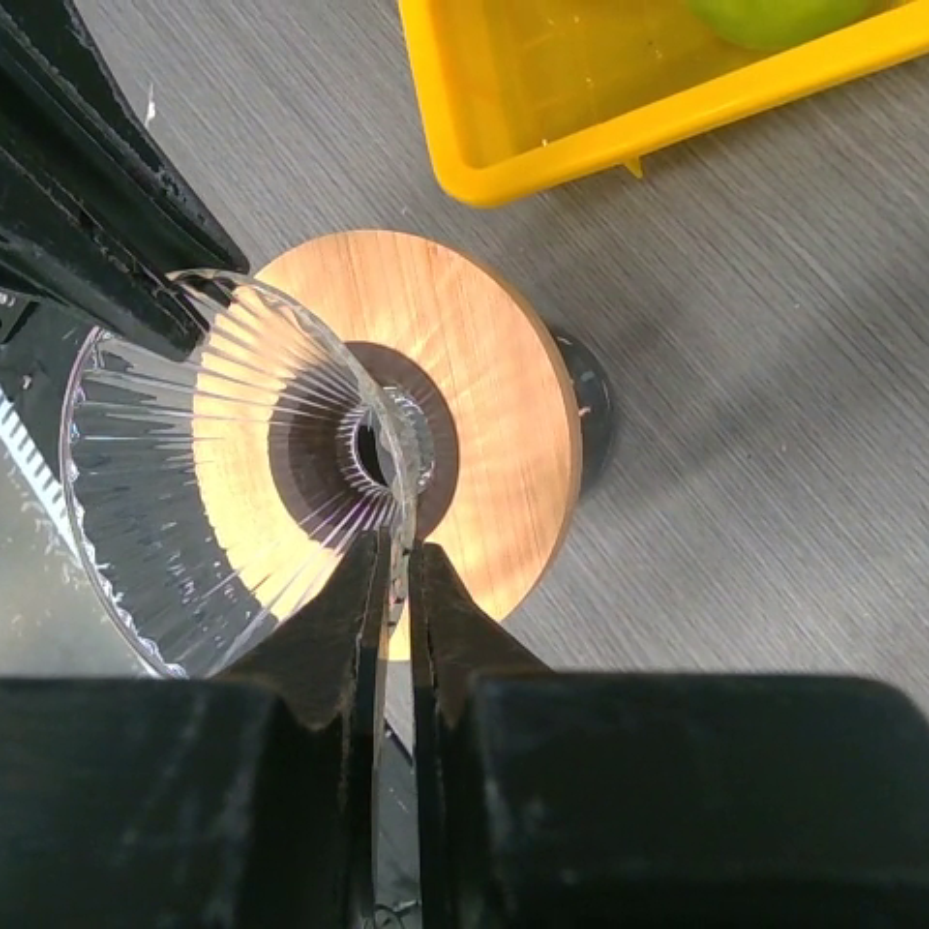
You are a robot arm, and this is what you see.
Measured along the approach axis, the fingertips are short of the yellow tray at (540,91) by 23.6 cm.
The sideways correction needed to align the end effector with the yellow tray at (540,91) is 5.4 cm right.
